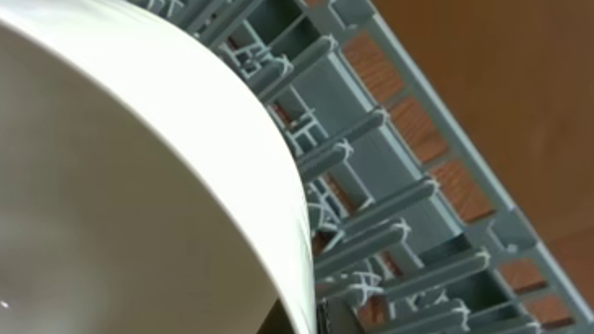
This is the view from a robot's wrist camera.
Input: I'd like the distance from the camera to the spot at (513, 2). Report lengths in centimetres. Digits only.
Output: 47.6
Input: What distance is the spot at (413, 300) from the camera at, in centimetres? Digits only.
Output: 35.7
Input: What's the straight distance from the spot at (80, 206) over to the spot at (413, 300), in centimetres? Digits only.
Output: 26.6
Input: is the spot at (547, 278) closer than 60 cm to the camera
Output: Yes.
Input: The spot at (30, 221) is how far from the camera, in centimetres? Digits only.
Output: 14.2
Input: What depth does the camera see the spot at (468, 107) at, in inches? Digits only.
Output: 21.2
